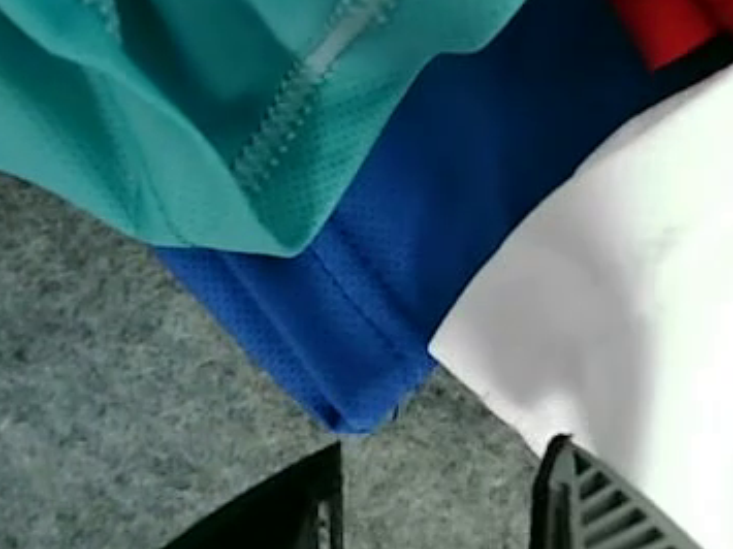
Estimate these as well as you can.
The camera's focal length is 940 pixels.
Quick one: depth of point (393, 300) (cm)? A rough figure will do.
Roughly 15 centimeters
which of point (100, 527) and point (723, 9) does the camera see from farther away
Point (100, 527)
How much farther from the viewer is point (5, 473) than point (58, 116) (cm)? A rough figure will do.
Roughly 3 centimeters
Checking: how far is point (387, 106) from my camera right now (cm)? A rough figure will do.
Roughly 14 centimeters
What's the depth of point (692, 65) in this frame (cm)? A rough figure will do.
Roughly 14 centimeters
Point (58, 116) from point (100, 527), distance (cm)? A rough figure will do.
Roughly 7 centimeters
